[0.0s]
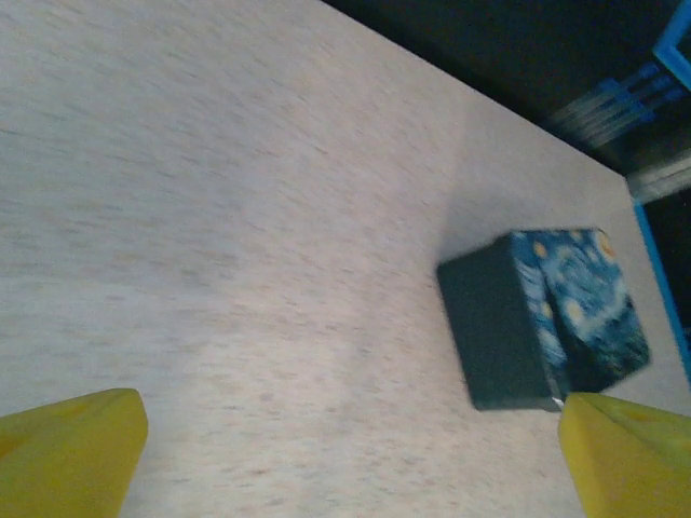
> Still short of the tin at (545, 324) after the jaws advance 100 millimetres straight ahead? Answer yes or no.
Yes.
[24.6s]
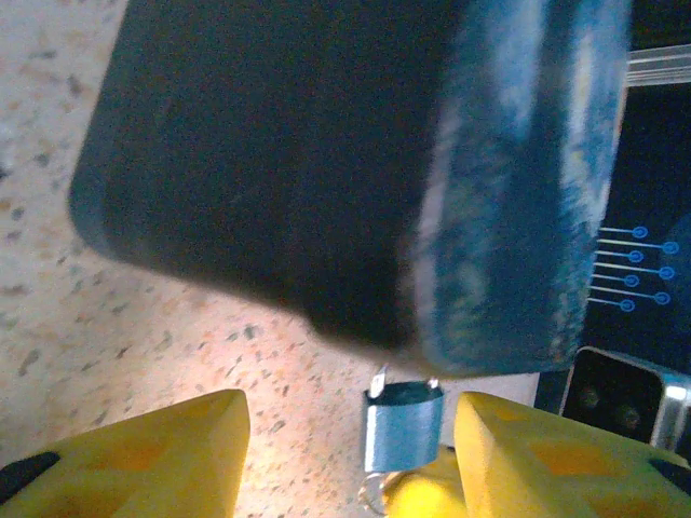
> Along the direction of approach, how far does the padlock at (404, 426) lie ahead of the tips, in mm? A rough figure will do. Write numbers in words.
Twenty millimetres.
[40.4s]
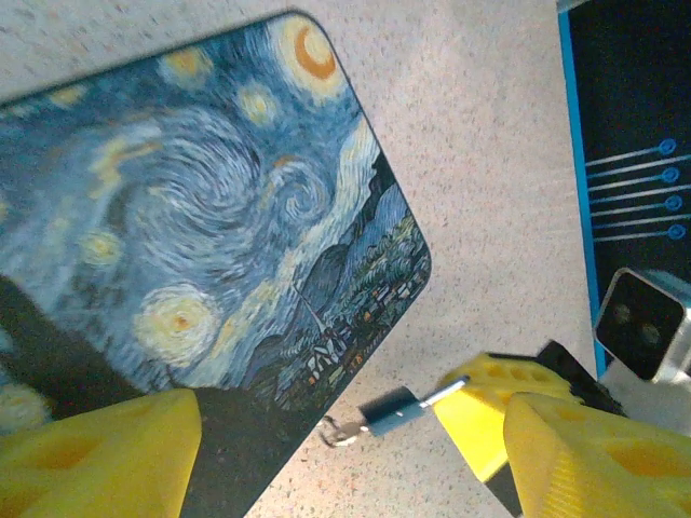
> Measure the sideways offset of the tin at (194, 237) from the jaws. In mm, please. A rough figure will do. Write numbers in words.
Forty-seven millimetres left.
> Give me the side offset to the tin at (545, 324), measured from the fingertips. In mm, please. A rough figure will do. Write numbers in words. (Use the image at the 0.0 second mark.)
One hundred thirty-four millimetres right.
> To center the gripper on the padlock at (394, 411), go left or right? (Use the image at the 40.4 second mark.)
Right.
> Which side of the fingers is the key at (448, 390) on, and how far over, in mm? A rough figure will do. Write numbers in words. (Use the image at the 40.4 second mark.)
Forty-two millimetres right.
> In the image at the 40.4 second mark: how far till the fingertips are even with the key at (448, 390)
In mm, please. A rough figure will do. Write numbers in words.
Sixty-nine millimetres.
